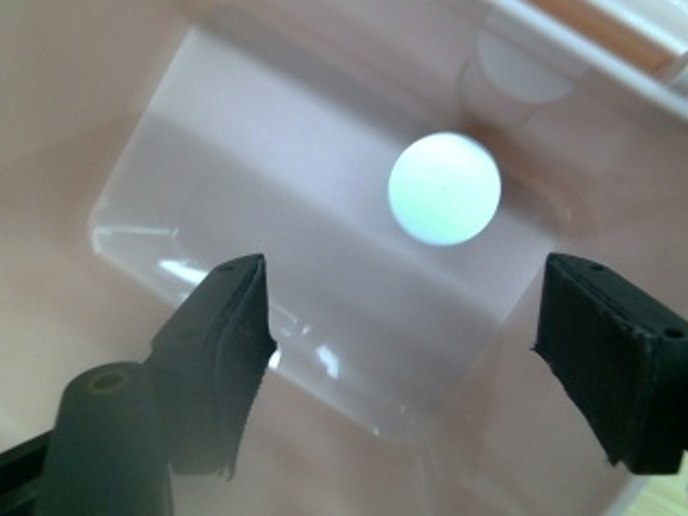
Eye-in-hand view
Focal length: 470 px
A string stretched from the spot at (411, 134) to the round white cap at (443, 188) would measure 2.2 in.
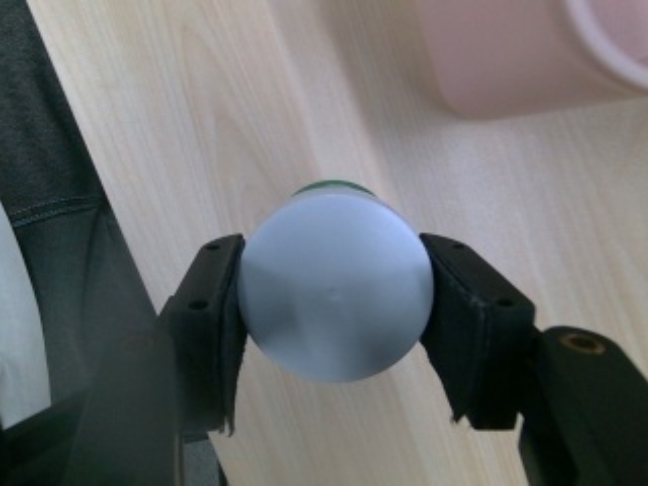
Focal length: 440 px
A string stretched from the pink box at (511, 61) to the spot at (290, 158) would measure 4.6 in.
